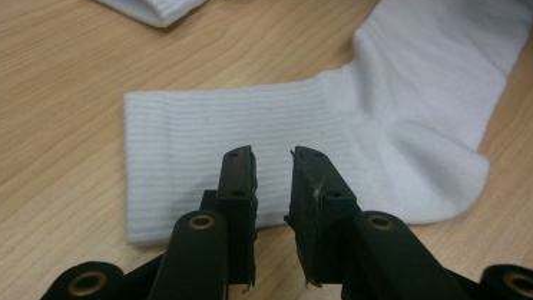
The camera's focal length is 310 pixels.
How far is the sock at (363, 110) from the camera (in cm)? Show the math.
Actual span ~ 18.5 cm
Edge pixels: (127, 128), (498, 100)
Span in the image = sqrt((498 - 127)**2 + (128 - 100)**2) = 372 px
Depth = focal length * actual span / span in the image = 310 * 18.5 / 372 = 15.4 cm
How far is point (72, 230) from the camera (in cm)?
12.3
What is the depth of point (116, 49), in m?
0.168
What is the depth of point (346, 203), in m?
0.075
